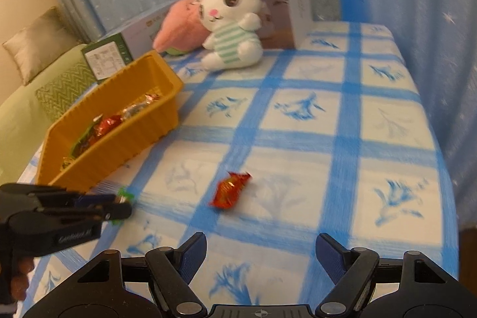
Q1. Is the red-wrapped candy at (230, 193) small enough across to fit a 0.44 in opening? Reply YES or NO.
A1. NO.

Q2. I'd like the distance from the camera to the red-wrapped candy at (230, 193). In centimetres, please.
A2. Around 22.9 cm.

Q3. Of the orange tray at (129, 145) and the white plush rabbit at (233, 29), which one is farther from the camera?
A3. My answer is the white plush rabbit.

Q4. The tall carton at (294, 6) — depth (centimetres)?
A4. 36.6 cm.

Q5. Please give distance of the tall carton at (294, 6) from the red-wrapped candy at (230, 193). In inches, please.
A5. About 14.4 in apart.

